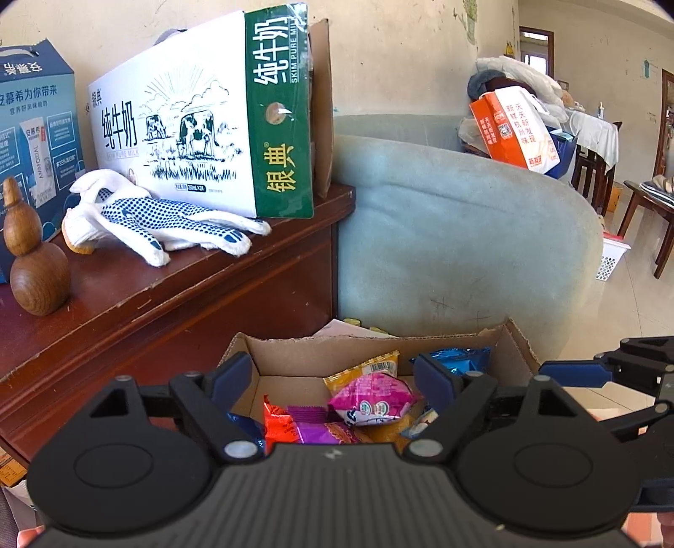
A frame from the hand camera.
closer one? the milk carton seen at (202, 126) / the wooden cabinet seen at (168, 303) The wooden cabinet.
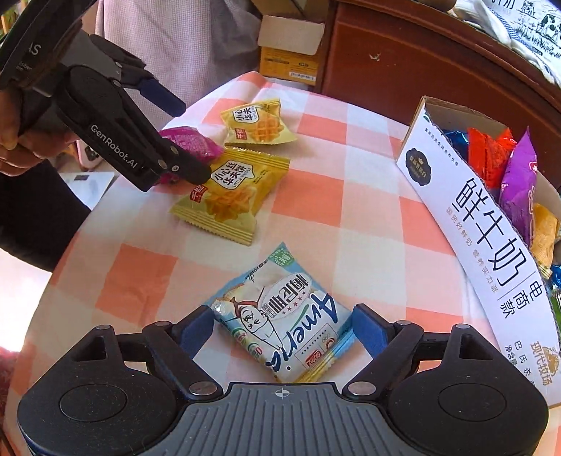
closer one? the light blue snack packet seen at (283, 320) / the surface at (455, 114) The light blue snack packet seen at (283, 320).
